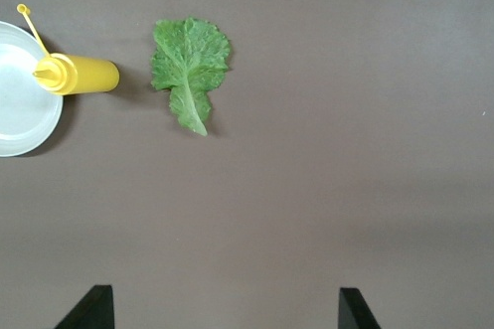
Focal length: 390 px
The arm's lateral step to align the jaws with the lettuce at pixel <190, 66> is 78 mm to the left.
As shown by the wrist cam, the gripper reaches the lettuce at pixel <190, 66> in aim by moving up.
The z-distance from the camera to the lettuce at pixel <190, 66> is 551 mm.
